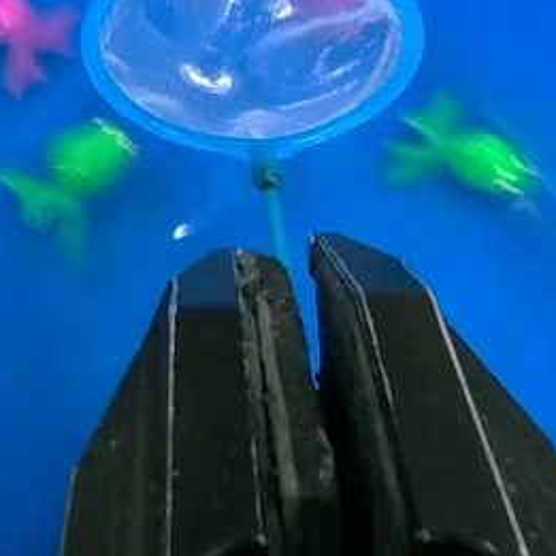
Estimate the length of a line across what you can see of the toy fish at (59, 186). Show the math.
Physical size ≈ 3.2 cm
Endpoints: (31, 224), (107, 124)
Size in pixels = √((107 - 31)² + (224 - 124)²) = 126 px
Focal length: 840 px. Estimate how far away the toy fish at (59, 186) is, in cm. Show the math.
Depth = focal length · physical size / size in pixels = 840 · 3.2 / 126 = 21.3 cm
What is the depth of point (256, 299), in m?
0.078
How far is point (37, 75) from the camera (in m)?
0.230
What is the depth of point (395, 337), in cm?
7.0
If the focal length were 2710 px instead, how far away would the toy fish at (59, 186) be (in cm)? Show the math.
Depth = focal length · physical size / size in pixels = 2710 · 3.2 / 126 = 68.8 cm
